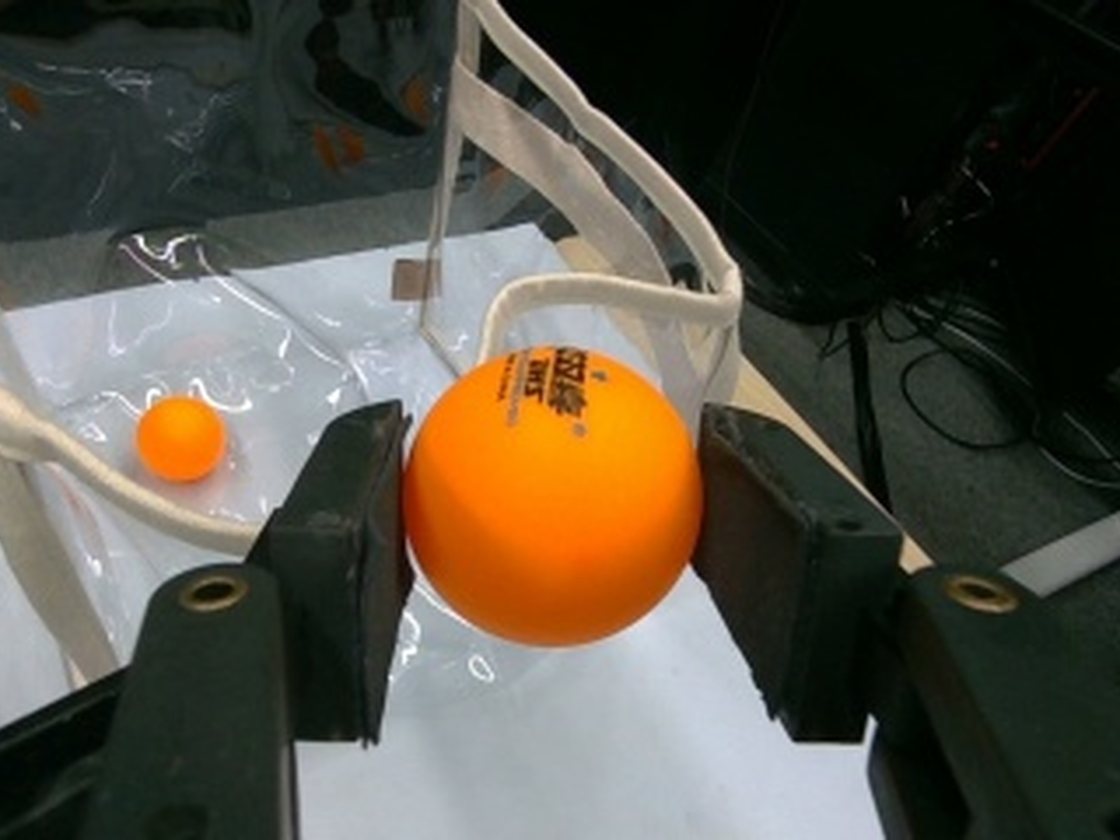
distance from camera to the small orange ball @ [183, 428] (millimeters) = 352
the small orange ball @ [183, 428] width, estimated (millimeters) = 38
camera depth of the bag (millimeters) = 394
